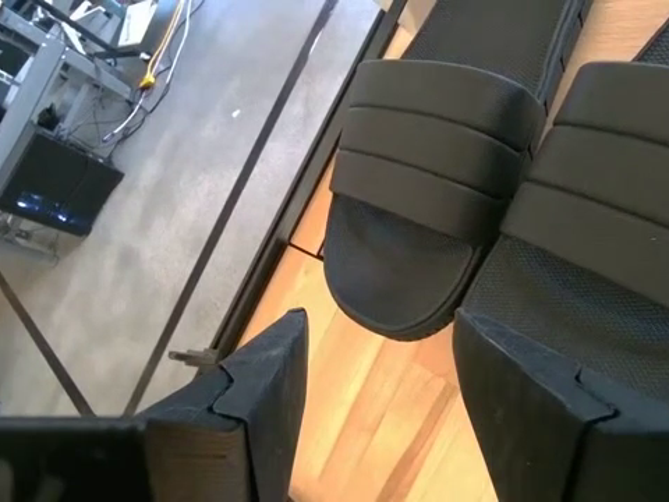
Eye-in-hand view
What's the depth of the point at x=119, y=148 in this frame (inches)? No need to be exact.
About 108 inches from the camera.
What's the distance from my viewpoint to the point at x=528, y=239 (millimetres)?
The camera is 168 millimetres from the point at x=528, y=239.
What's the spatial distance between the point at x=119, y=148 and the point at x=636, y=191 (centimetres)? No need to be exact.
Looks like 302 centimetres.
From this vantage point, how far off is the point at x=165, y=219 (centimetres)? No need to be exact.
About 219 centimetres from the camera.
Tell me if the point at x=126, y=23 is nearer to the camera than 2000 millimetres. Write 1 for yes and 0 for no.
0
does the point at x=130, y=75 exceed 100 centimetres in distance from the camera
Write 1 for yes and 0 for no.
1
